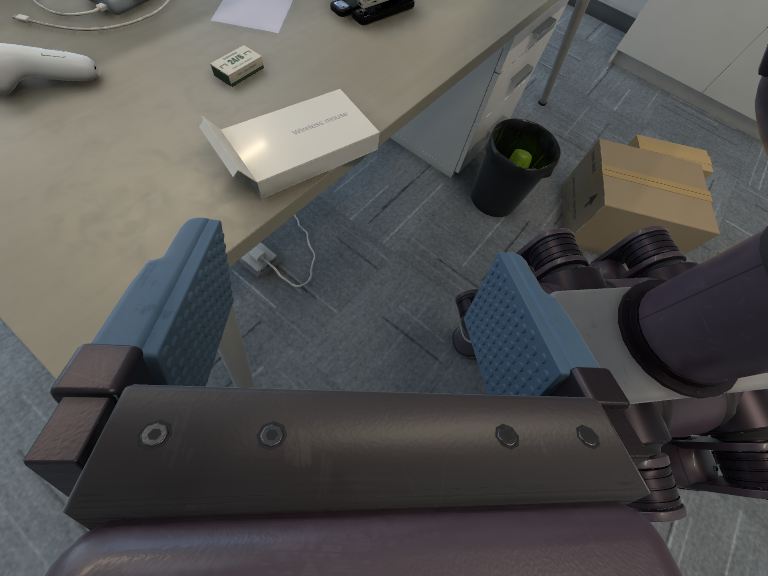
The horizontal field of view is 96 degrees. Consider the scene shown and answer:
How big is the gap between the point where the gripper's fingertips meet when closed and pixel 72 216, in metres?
0.406

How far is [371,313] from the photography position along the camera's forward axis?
1163 millimetres

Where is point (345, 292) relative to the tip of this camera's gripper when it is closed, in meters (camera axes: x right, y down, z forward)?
(-0.123, 0.020, 1.055)

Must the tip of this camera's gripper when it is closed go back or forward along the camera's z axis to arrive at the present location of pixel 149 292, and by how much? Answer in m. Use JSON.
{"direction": "back", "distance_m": 0.049}

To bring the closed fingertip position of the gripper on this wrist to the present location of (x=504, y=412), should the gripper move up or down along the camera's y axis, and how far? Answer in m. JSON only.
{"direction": "down", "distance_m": 0.029}

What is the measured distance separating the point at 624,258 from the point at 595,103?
4.883 feet

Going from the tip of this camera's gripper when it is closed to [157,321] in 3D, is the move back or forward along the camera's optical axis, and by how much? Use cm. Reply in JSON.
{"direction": "back", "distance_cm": 5.3}

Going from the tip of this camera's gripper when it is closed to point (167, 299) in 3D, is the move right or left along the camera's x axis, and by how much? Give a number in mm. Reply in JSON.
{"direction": "left", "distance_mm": 43}

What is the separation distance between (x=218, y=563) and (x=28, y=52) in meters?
0.630

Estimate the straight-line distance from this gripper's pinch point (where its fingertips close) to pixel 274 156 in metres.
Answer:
0.326

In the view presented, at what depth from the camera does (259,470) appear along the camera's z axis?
0.177 ft

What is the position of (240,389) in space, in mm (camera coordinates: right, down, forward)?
(-26, 18, 63)

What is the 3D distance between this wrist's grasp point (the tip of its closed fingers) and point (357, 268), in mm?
1106

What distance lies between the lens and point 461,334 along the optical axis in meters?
1.025

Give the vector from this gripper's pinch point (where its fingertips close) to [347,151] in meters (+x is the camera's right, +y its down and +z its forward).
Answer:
(-0.037, -0.164, 0.296)

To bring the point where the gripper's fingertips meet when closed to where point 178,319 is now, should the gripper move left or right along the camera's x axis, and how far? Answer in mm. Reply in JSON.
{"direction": "left", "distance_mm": 40}

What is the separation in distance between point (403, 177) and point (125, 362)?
1460mm

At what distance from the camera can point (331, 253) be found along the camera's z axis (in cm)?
124.6

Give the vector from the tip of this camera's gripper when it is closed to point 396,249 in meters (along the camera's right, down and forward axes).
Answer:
(0.055, -0.138, 1.153)

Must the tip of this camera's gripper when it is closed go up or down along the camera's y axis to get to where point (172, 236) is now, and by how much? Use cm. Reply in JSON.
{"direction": "up", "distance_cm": 5.1}
